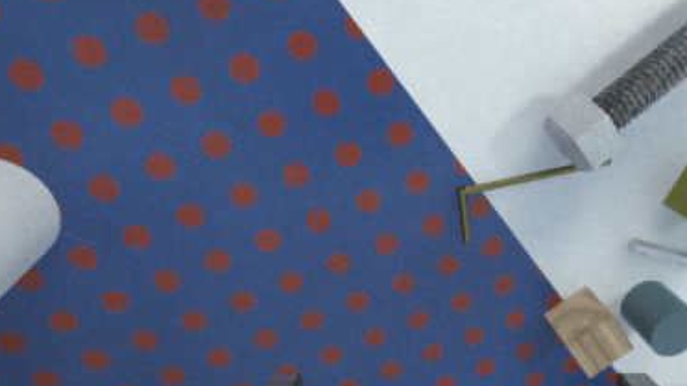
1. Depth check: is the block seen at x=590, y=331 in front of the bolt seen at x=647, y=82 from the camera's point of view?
No.
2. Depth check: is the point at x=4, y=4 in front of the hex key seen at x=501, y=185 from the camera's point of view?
Yes.
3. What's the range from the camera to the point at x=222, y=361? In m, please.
Roughly 0.268 m.
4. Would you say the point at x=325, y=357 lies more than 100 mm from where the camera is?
Yes.
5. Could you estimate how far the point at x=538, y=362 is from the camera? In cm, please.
Estimated at 28.4 cm.
